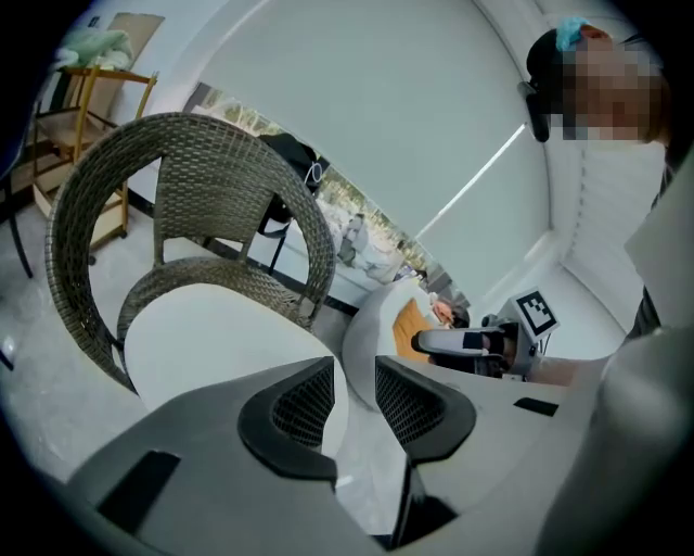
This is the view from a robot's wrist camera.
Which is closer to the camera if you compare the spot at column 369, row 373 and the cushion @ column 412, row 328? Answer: spot at column 369, row 373
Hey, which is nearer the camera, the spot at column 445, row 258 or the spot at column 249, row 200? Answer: spot at column 249, row 200
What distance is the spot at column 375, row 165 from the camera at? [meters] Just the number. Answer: 0.836
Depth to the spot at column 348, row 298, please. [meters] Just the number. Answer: 1.174
